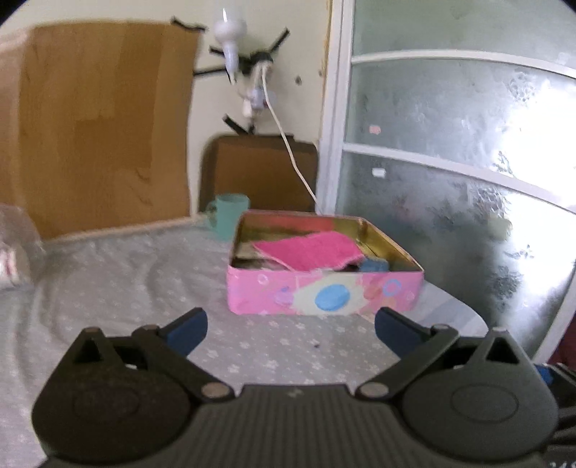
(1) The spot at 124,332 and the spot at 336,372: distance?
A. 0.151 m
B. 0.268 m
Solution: B.
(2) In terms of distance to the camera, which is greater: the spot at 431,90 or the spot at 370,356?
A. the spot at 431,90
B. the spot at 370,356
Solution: A.
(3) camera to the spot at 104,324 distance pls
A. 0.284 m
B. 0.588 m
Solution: A.
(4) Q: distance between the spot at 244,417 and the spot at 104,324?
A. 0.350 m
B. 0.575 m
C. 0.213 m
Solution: A.
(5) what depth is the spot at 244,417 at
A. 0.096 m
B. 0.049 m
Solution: B.
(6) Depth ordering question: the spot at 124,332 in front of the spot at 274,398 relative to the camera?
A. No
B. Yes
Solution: A.
